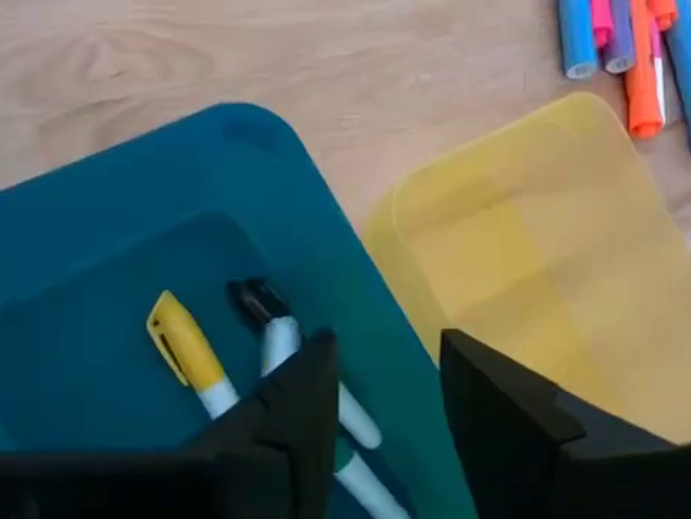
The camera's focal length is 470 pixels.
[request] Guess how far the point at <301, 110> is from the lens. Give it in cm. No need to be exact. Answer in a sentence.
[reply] The estimated depth of the point at <301, 110> from the camera is 22 cm.
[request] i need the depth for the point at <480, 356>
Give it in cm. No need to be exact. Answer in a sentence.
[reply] Relative to the camera, the point at <480, 356> sits at a depth of 9 cm.
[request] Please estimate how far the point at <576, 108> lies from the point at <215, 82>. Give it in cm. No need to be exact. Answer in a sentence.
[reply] The vector from the point at <576, 108> to the point at <215, 82> has a length of 16 cm.
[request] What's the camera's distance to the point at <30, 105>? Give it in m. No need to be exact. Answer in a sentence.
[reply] The point at <30, 105> is at a depth of 0.18 m.
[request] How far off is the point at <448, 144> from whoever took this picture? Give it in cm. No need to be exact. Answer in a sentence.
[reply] From the viewpoint of this photo, the point at <448, 144> is 25 cm away.
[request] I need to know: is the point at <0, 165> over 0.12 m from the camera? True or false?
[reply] True.
